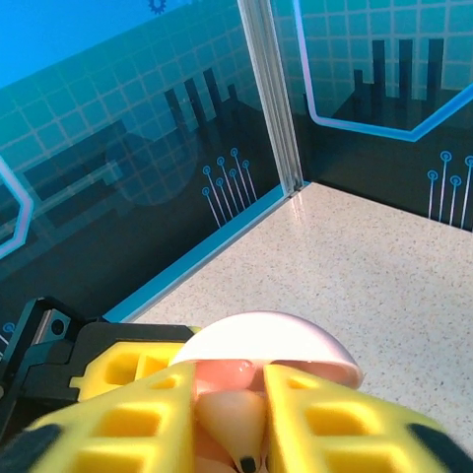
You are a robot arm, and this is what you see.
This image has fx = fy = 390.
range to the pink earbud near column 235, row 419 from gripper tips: 0.5 in
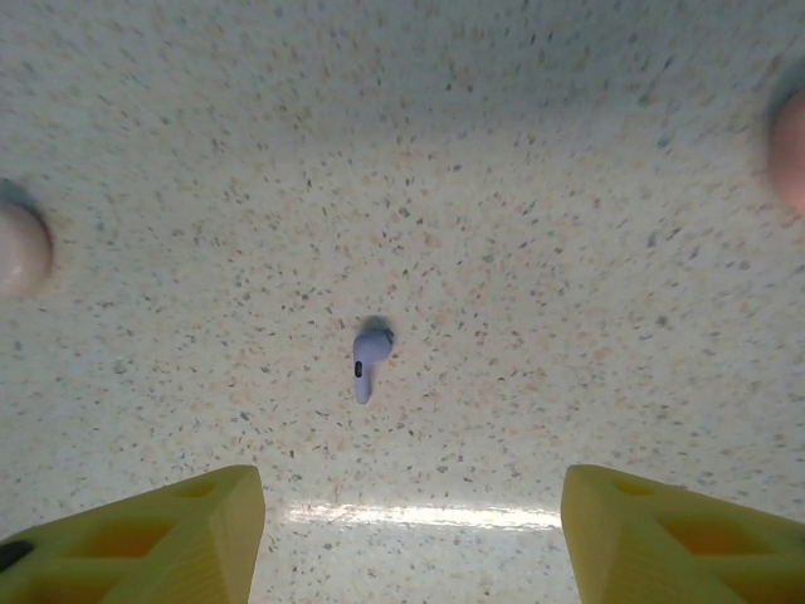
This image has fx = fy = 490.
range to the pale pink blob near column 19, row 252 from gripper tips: 9.5 in
